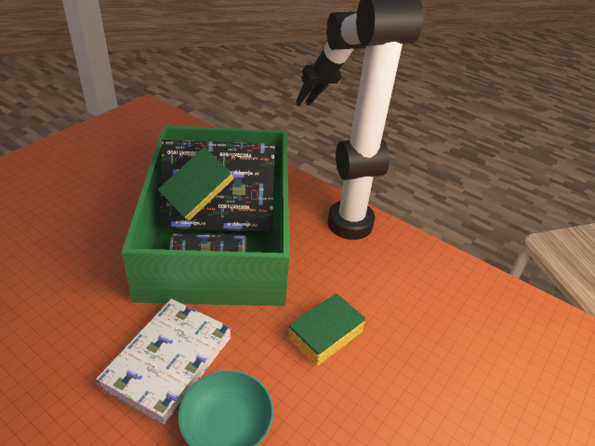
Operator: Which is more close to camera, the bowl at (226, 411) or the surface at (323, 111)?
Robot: The bowl at (226, 411).
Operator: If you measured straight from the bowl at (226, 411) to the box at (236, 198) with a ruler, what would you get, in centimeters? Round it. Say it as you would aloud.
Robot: Thirty-nine centimetres.
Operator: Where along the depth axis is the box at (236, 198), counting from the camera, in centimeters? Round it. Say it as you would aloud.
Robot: Ninety-six centimetres.
